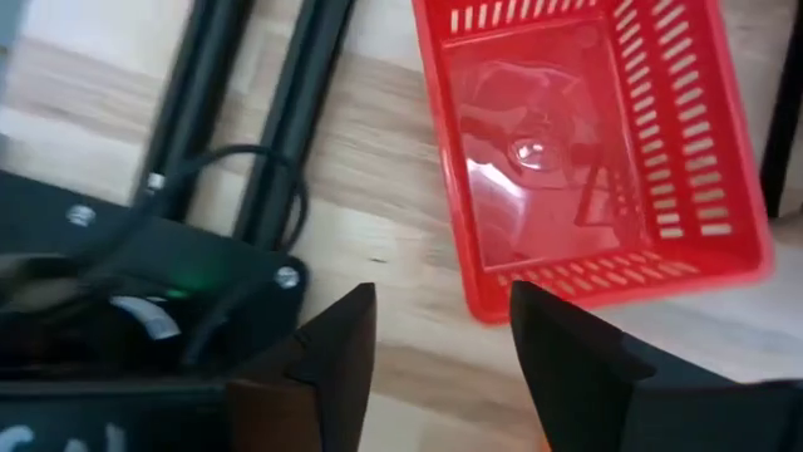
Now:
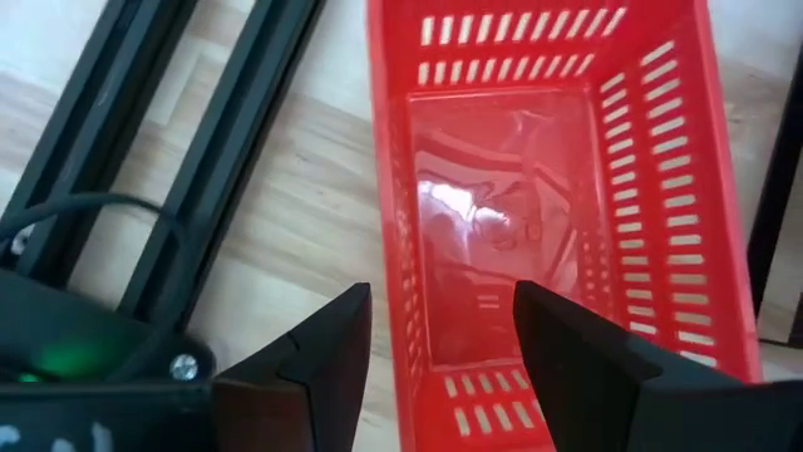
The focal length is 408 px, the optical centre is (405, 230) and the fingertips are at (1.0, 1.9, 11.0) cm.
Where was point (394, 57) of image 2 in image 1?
[430, 5]
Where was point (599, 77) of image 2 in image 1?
[611, 4]
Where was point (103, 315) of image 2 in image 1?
[220, 242]
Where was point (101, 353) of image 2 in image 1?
[222, 272]
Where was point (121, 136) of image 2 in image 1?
[214, 106]
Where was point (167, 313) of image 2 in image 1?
[268, 232]
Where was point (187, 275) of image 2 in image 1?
[280, 204]
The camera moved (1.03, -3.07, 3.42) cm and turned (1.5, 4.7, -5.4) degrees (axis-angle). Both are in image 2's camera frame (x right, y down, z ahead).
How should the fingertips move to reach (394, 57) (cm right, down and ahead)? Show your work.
Match in image 1: (430, 5)
Lens distortion: small
Without the rotation = (430, 5) rotated by (-1.5, -4.7, 5.4) degrees = (417, 21)
Parallax in y = 21 − 57 = -36 px
Pixels from centre = 21 − 230 = -209 px
Depth = (focal length × move down − pixels from centre × move ahead) / parallax = (408 × (-3.07) − (-209) × 3.42) / (-36) = (-1252.56 − (-714.78)) / (-36) = -537.78 / (-36) = 14.9 cm
Right of the camera = (x − centre x) × depth / focal length = (394 − 405) × 14.9 / 408 = -0.4 cm
Down from the camera = (y − centre y) × depth / focal length = (57 − 230) × 14.9 / 408 = -6.3 cm
From the fingertips = (right, down, depth) − fingertips = (-0.4, -6.3, 14.9) − (1.0, 1.9, 11.0) = (-1.4, -8.2, 3.9) cm
If I closed now, would that point be between the fingertips? no
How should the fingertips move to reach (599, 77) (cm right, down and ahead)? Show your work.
Match in image 1: (611, 4)
Lens distortion: small
Without the rotation = (611, 4) rotated by (-1.5, -4.7, 5.4) degrees = (587, 44)
Parallax in y = 44 − 77 = -33 px
Pixels from centre = 44 − 230 = -186 px
Depth = (focal length × move down − pixels from centre × move ahead) / parallax = (408 × (-3.07) − (-186) × 3.42) / (-33) = (-1252.56 − (-636.12)) / (-33) = -616.44 / (-33) = 18.7 cm
Right of the camera = (x − centre x) × depth / focal length = (599 − 405) × 18.7 / 408 = 8.9 cm
Down from the camera = (y − centre y) × depth / focal length = (77 − 230) × 18.7 / 408 = -7.0 cm
From the fingertips = (right, down, depth) − fingertips = (8.9, -7.0, 18.7) − (1.0, 1.9, 11.0) = (7.9, -8.9, 7.7) cm
If I closed now, would that point be between the fingertips? no
